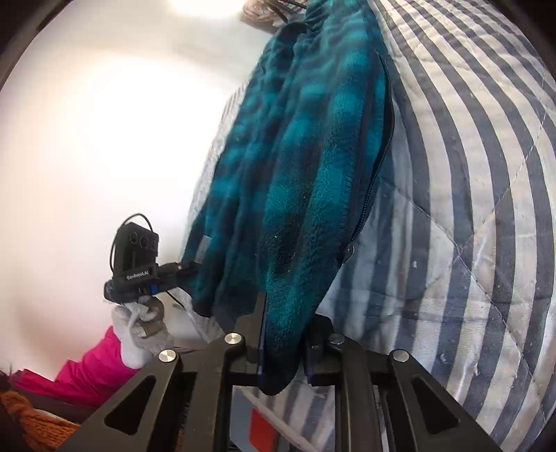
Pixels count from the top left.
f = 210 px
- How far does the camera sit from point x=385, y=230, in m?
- 0.107 meters
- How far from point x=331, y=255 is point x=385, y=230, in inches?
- 1.8 inches
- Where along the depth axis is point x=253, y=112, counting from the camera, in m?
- 0.266 meters
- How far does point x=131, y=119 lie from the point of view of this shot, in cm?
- 48.6 centimeters
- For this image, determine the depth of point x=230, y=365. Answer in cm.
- 6.8 centimeters
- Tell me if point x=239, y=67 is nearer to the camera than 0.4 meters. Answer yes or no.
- No
